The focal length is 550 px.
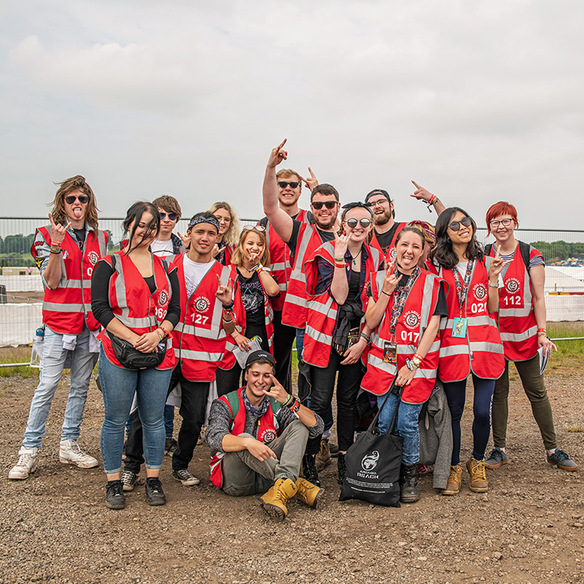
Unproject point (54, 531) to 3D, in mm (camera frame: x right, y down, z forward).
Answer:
(-1603, 1619, 3719)

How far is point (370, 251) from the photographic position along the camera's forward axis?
4730mm

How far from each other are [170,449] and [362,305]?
2531mm

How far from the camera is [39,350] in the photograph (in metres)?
5.07

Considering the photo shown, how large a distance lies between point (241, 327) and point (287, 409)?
836mm

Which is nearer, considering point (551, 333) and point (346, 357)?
point (346, 357)

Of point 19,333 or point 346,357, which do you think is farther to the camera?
point 19,333

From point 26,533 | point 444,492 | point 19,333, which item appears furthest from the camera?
point 19,333

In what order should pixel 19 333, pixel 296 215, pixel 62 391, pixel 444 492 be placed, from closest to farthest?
pixel 444 492 < pixel 296 215 < pixel 62 391 < pixel 19 333

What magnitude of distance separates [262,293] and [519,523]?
8.86 feet

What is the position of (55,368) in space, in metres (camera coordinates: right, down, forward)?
(-2.11, 0.68, 4.90)

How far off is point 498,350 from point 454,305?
1.72ft

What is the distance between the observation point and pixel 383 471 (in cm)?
415

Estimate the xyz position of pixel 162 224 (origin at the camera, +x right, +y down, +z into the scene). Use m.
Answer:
(-1.26, -0.65, 5.33)

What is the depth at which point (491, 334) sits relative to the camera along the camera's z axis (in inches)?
177

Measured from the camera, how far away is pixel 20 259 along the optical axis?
11.0 metres

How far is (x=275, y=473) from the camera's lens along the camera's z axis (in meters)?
4.17

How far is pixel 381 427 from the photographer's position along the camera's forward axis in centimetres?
438

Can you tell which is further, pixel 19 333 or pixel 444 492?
pixel 19 333

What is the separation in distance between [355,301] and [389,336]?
18.0 inches

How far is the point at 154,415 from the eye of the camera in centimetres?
420

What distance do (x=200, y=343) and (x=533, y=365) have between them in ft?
9.80

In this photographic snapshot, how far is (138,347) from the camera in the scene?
156 inches
